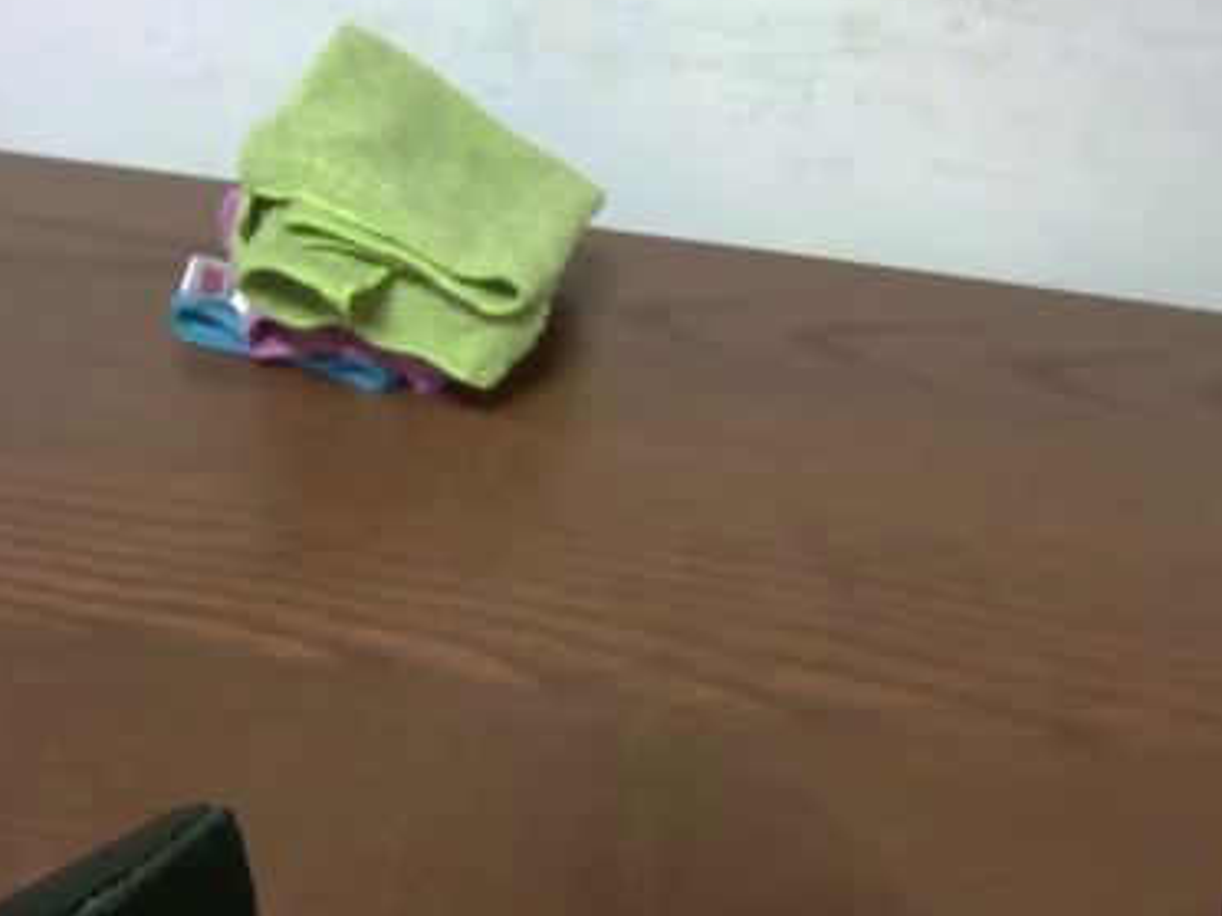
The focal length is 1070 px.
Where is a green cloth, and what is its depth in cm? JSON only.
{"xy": [412, 221], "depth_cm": 40.6}
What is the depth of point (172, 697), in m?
0.302
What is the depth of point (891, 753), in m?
0.320
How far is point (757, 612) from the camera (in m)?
0.363
